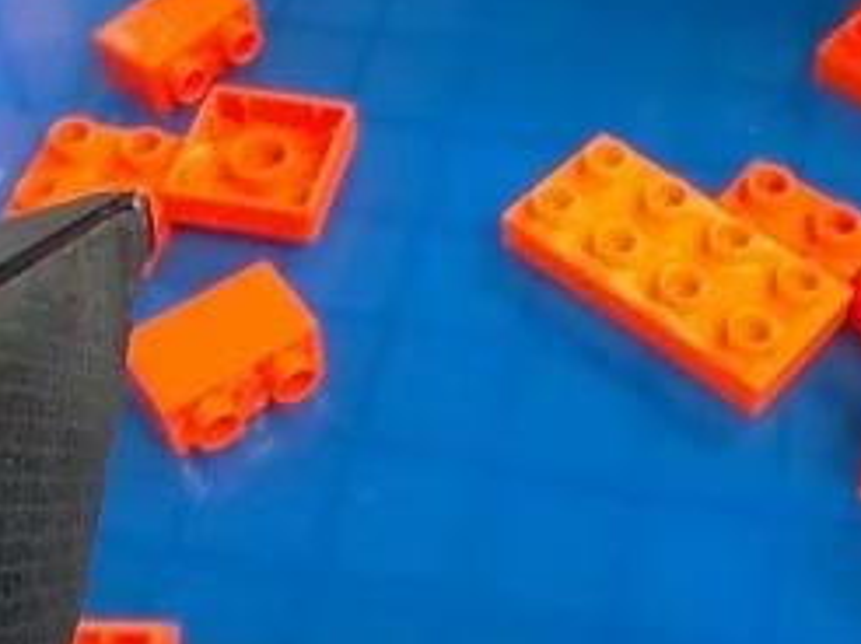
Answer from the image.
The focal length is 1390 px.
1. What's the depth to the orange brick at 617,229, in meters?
0.256 m
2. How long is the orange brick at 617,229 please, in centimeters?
5.8 cm
